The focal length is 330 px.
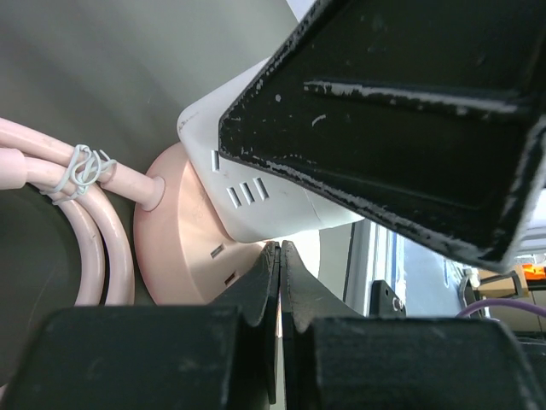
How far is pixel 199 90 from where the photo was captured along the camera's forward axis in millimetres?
179

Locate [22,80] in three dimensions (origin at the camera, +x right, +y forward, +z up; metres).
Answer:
(-0.085, 0.110, 0.042)

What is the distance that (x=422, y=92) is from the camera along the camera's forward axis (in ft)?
0.201

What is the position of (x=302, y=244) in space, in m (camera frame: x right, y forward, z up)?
(0.013, 0.171, -0.020)

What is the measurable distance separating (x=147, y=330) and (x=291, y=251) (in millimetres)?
98

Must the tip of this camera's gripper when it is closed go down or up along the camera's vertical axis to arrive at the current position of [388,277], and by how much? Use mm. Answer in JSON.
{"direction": "down", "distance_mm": 58}

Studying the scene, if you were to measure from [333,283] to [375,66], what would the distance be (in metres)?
0.215

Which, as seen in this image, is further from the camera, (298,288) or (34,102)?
(34,102)

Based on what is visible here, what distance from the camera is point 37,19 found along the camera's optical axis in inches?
4.63

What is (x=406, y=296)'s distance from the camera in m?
0.390

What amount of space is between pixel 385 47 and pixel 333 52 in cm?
1.1

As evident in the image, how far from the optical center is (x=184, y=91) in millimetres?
170

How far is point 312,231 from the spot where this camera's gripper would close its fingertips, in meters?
0.039

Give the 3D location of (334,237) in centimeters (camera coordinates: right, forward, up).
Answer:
(4.8, 27.9, -2.7)

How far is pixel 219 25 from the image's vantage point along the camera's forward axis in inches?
8.06

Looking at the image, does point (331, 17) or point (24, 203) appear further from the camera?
point (24, 203)

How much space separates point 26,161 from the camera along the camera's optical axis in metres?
0.090

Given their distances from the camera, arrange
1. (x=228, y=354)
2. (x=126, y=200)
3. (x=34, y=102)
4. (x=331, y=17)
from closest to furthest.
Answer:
(x=228, y=354) → (x=331, y=17) → (x=34, y=102) → (x=126, y=200)

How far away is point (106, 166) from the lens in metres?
0.110

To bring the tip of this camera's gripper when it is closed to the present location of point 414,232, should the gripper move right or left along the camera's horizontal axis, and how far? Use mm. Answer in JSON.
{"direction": "right", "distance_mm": 25}

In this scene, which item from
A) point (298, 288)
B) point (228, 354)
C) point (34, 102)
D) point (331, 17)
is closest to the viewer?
point (228, 354)

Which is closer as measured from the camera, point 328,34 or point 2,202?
point 328,34

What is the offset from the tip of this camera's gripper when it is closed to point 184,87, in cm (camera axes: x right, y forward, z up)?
(-4.9, 2.2, 8.0)

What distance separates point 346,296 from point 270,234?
0.193 metres

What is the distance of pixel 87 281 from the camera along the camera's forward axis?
0.364 ft

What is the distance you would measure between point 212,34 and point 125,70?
74 mm
